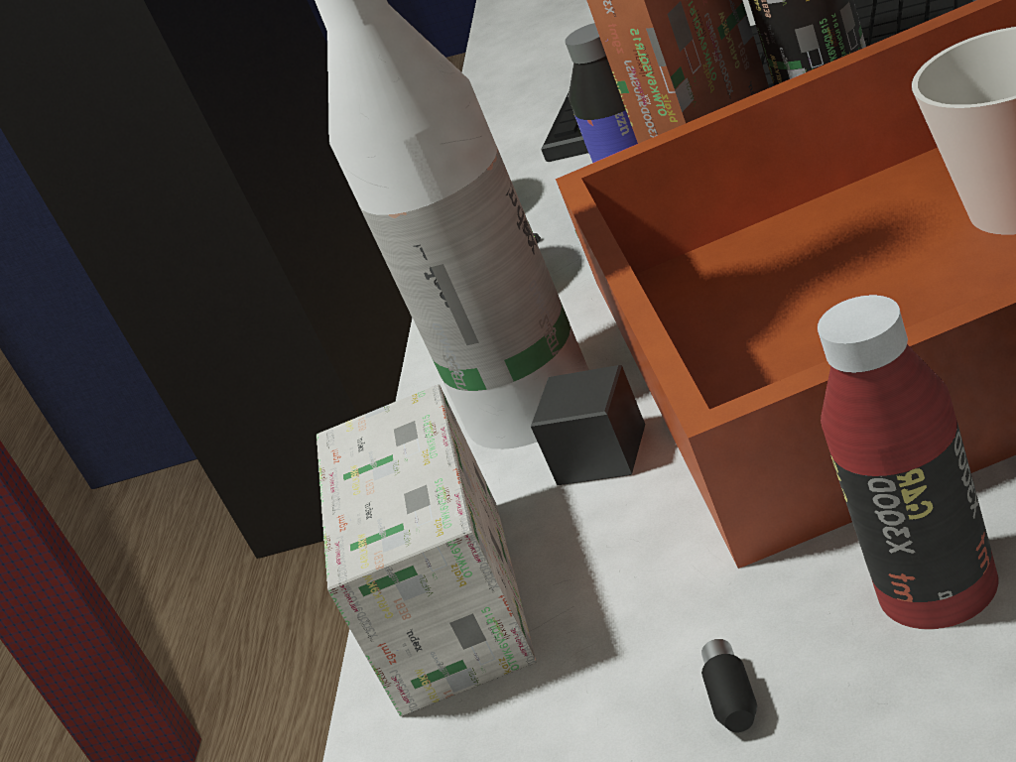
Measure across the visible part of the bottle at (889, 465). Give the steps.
Real size ≈ 4.7 cm
Edges: (840, 481), (963, 442)
Apparent size = √((963 - 840)² + (481 - 442)²) = 129 px
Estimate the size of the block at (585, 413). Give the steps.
Real size ≈ 5.5 cm
Edges: (579, 372), (597, 479)
Apparent size = √((597 - 579)² + (479 - 372)²) = 109 px
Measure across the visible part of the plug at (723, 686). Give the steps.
Real size ≈ 1.7 cm
Edges: (707, 692), (747, 678)
Apparent size = √((747 - 707)² + (692 - 678)²) = 42 px
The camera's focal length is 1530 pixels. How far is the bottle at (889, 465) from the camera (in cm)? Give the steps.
Depth = focal length × real size / apparent size = 1530 × 4.7 / 129 = 55.7 cm
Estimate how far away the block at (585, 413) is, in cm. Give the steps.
Depth = focal length × real size / apparent size = 1530 × 5.5 / 109 = 77.2 cm
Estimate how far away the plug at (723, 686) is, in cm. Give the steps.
Depth = focal length × real size / apparent size = 1530 × 1.7 / 42 = 61.9 cm
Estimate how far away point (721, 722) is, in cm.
59.5
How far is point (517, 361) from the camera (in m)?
0.79
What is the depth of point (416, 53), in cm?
72.9
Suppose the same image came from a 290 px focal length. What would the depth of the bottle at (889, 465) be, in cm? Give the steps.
Depth = focal length × real size / apparent size = 290 × 4.7 / 129 = 10.6 cm
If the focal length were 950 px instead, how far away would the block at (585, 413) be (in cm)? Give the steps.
Depth = focal length × real size / apparent size = 950 × 5.5 / 109 = 47.9 cm
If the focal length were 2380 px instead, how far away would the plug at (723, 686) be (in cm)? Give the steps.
Depth = focal length × real size / apparent size = 2380 × 1.7 / 42 = 96.3 cm
